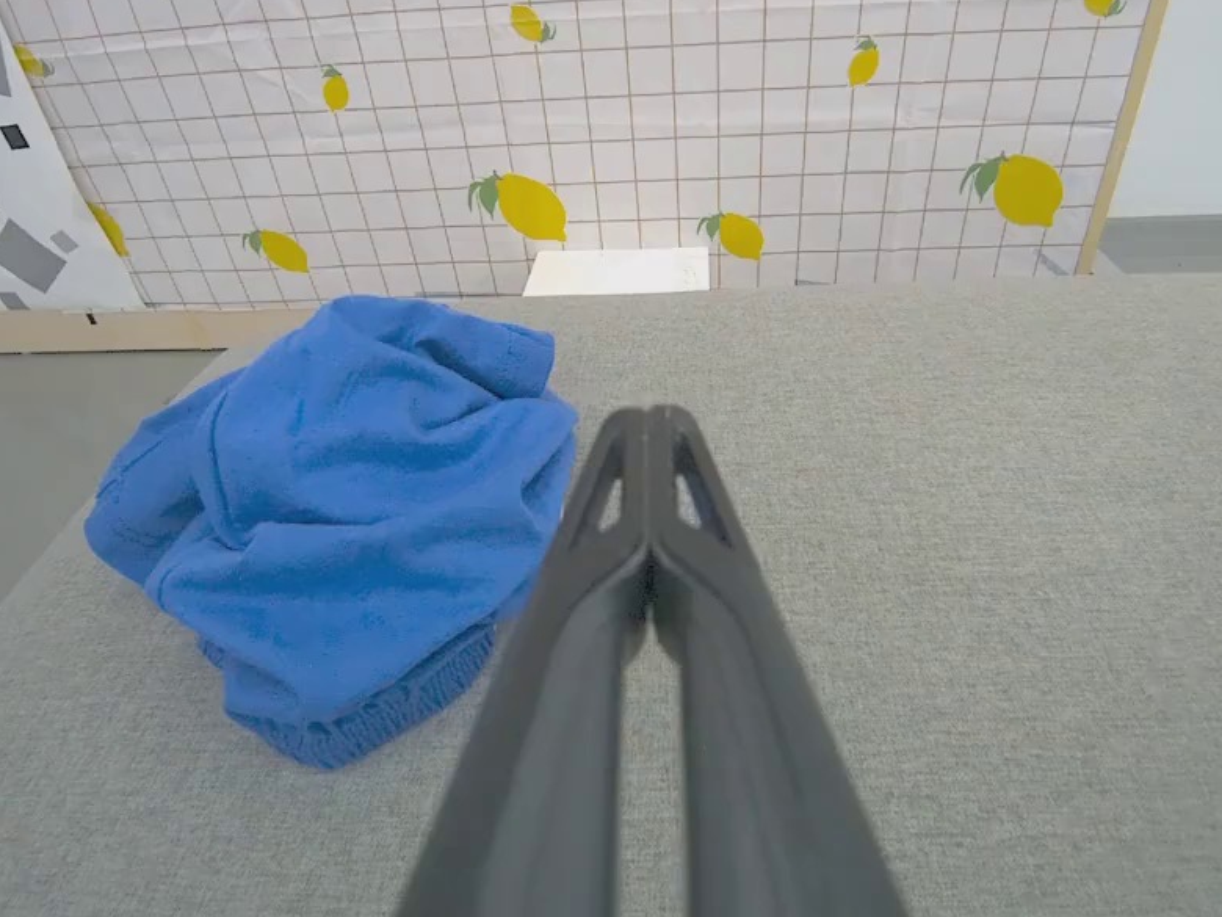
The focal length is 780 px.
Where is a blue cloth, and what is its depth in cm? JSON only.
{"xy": [331, 500], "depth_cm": 24.2}
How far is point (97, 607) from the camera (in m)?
0.31
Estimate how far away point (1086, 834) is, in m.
0.20
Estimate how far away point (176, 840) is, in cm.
22.7
